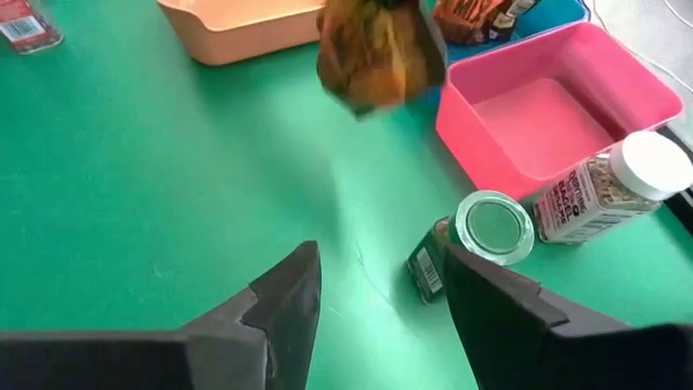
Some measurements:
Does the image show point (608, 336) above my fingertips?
No.

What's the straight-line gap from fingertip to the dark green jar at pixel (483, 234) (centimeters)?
Roughly 9.9 centimeters.

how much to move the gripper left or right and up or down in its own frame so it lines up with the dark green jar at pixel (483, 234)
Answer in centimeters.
5.9 centimeters to the right, 3.0 centimeters down.

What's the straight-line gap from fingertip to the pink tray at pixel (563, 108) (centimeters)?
Roughly 36.5 centimeters.

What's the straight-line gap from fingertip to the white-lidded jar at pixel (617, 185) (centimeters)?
Roughly 20.8 centimeters.

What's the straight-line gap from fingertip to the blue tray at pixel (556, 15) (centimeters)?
Roughly 39.9 centimeters.

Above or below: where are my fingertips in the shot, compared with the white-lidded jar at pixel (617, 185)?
Below.

